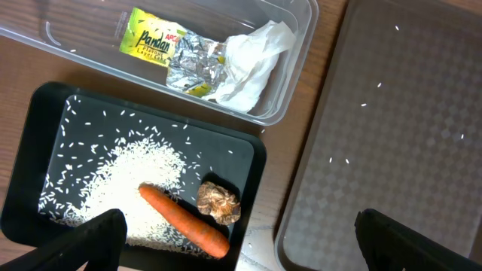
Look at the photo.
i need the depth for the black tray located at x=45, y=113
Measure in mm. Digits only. 288
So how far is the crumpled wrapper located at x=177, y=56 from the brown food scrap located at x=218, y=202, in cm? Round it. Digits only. 19
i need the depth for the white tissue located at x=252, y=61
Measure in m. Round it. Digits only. 0.29
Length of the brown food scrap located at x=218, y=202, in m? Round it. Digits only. 0.06
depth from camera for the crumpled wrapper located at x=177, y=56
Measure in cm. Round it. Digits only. 29
